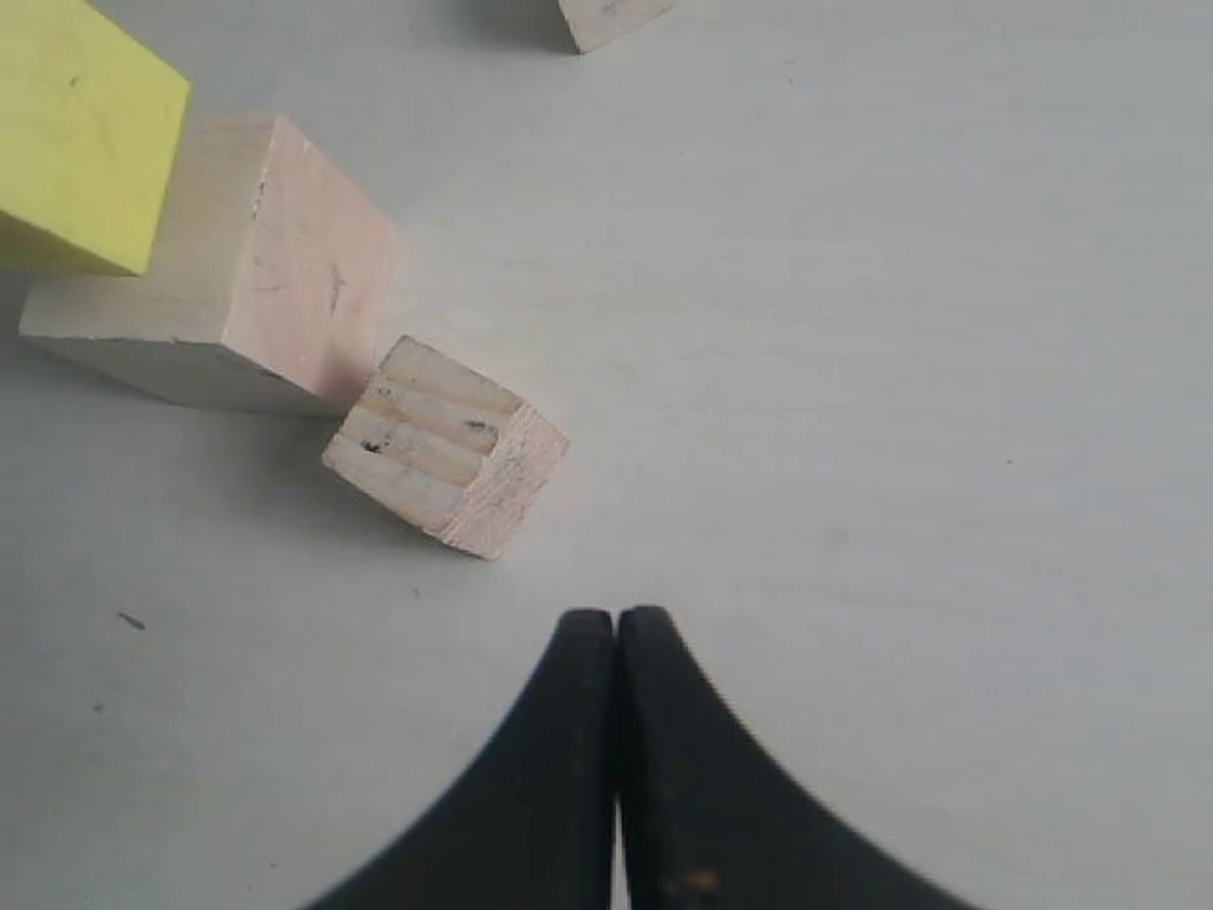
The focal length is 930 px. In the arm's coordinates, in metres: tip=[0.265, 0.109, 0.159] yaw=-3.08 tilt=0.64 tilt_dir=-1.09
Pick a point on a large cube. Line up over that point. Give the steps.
Large cube: at (228, 268)
Where the gripper would land: (761, 651)
Gap right in the picture ≈ -0.151 m
Gap up in the picture ≈ 0.112 m
Picture right, in the arm's axes = (cos(yaw), sin(yaw)) = (cos(-3.08), sin(-3.08)) = (-0.998, -0.062)
Picture up, in the arm's axes = (-sin(yaw), cos(yaw)) = (0.062, -0.998)
Move = gap right × picture right + gap up × picture up = -0.151 × (-0.998, -0.062) + 0.112 × (0.062, -0.998) = (0.158, -0.102) m
Target = tip + move = (0.265, 0.109) + (0.158, -0.102) = (0.423, 0.007) m
Length of the move = √(0.158² + (-0.102)²) = 0.188 m
Lined up before the move (within 0.02 m)? 0.188 ≥ 0.02, so no
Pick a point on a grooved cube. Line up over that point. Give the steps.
Grooved cube: at (446, 446)
Where the gripper would land: (761, 651)
Gap right in the picture ≈ -0.089 m
Gap up in the picture ≈ 0.060 m
Picture right, in the arm's axes = (cos(yaw), sin(yaw)) = (cos(-3.08), sin(-3.08)) = (-0.998, -0.062)
Picture up, in the arm's axes = (-sin(yaw), cos(yaw)) = (0.062, -0.998)
Move = gap right × picture right + gap up × picture up = -0.089 × (-0.998, -0.062) + 0.060 × (0.062, -0.998) = (0.093, -0.054) m
Target = tip + move = (0.265, 0.109) + (0.093, -0.054) = (0.358, 0.055) m
Length of the move = √(0.093² + (-0.054)²) = 0.108 m
Lined up before the move (within 0.02 m)? 0.108 ≥ 0.02, so no
